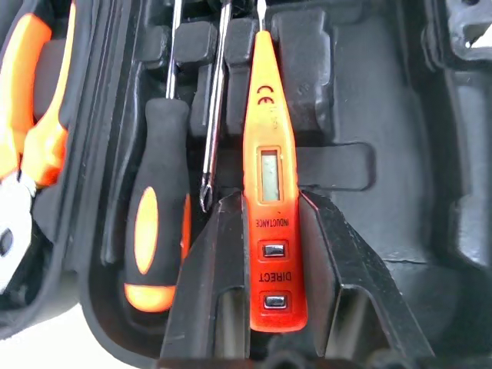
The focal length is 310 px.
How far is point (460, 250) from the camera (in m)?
0.09
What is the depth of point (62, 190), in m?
0.12
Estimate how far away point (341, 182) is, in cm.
11.2
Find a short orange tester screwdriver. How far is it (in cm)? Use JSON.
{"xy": [277, 295], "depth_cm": 8.3}
